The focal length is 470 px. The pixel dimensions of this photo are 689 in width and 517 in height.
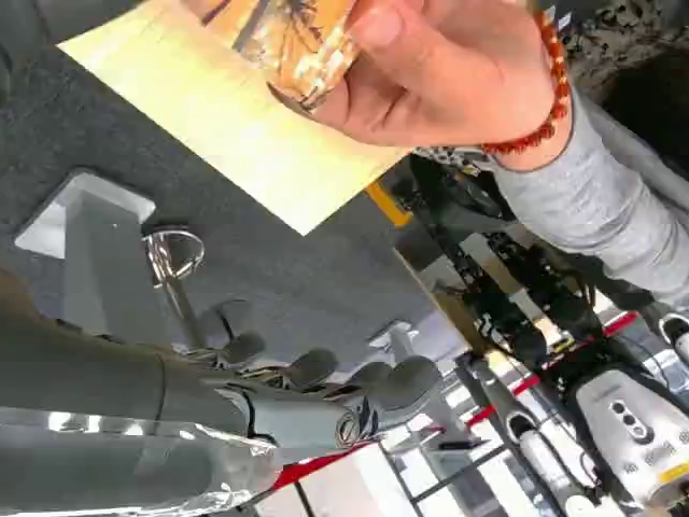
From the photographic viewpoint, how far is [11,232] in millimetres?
1221

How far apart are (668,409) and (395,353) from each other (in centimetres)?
217.7

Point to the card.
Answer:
(296, 37)

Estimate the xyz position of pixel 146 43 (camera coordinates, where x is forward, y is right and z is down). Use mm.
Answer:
(328, -144, -157)

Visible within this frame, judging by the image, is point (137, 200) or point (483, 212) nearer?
point (483, 212)

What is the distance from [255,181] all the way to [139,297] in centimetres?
82.7

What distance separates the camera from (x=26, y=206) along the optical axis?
3.883ft

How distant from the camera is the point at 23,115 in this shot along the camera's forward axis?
3.299ft

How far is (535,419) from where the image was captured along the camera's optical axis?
5.474 feet

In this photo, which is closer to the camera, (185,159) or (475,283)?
(185,159)

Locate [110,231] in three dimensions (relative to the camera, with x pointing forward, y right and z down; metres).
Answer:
(1.223, -0.643, -0.076)

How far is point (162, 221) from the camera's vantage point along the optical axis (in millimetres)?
1504

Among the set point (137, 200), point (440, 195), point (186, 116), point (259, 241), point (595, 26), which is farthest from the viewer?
point (259, 241)

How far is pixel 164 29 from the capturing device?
327 mm

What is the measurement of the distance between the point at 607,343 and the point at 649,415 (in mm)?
256

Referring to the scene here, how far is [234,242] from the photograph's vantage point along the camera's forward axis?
1801mm

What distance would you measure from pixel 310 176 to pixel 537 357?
138.9 cm

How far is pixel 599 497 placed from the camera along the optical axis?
1556mm
